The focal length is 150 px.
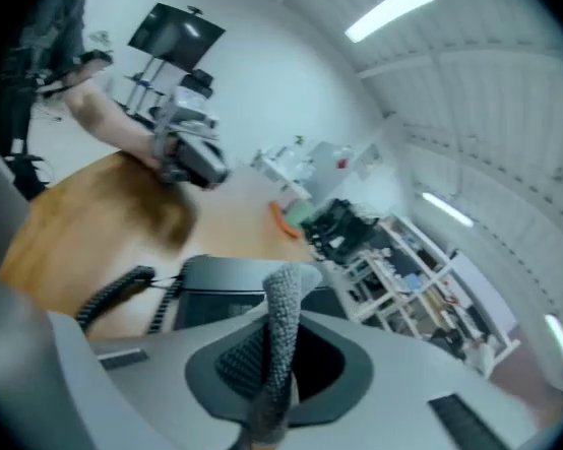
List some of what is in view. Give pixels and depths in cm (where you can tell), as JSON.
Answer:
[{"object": "phone", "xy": [229, 282]}, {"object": "cloth", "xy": [287, 287], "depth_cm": 7.3}]

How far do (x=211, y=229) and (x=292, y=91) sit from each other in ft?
8.464

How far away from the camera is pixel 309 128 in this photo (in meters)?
2.218

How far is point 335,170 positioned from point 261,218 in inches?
83.39

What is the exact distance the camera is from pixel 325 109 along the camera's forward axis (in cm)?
207.0

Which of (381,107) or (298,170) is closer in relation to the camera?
(298,170)

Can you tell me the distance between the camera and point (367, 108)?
2.089 meters

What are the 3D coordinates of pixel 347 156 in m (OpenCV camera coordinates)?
(0.966, -1.016, 2.073)

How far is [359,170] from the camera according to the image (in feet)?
8.916

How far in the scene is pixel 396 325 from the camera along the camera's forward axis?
2.277 metres

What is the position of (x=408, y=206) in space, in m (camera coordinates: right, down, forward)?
(3.538, -0.541, 3.565)

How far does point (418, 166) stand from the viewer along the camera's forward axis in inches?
103.99

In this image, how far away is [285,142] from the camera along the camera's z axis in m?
2.301

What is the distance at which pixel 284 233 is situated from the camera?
1.589 ft

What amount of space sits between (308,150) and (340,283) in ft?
8.086

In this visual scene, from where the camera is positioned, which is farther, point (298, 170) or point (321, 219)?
point (321, 219)

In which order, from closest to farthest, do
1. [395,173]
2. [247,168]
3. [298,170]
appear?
[247,168] → [298,170] → [395,173]

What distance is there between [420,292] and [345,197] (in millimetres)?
2334
